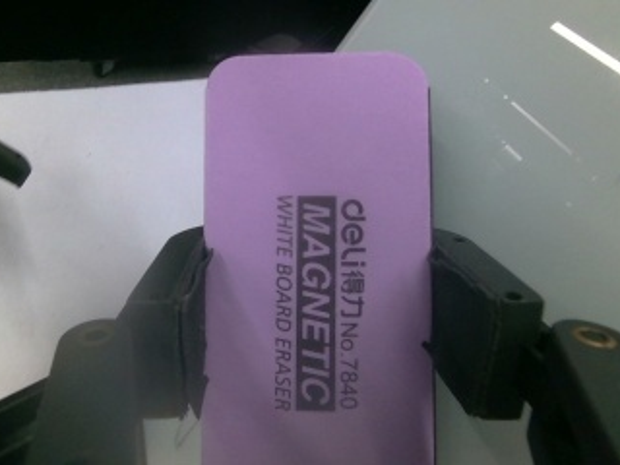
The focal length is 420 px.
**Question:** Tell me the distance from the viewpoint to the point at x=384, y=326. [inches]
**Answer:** 3.5 in

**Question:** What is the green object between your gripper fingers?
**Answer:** It's purple, not green: a whiteboard eraser.

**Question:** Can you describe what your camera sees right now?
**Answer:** A purple Deli magnetic whiteboard eraser with dark printed text sits between two black gripper fingers. Behind it are a white surface on the left and a glossy greyish surface with light reflections on the right. The top left of the view is dark.

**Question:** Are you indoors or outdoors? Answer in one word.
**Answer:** Indoors

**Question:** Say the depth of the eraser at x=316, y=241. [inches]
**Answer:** 3.5 in

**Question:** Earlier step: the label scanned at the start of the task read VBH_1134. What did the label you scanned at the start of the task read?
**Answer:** The label read VBH_1134.

